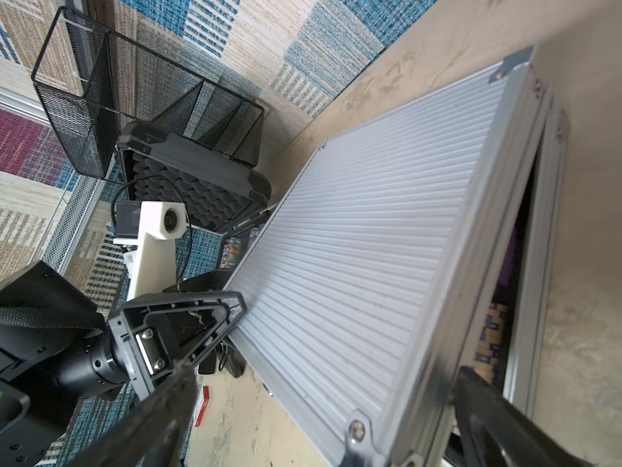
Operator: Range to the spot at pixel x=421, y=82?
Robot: About 28.7cm
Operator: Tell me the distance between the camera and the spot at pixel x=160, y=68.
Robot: About 51.2cm
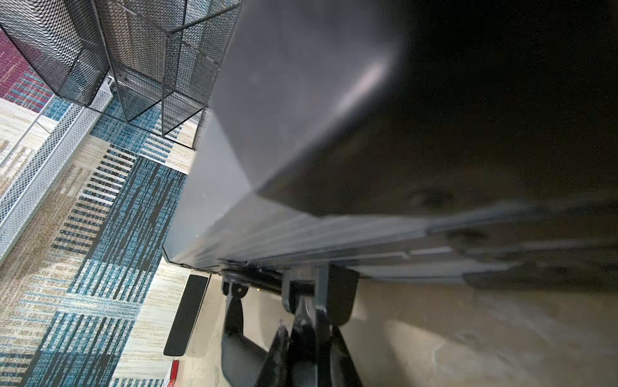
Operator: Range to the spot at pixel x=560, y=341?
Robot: About 5.9cm
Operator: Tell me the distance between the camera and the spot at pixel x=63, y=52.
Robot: About 39.1cm
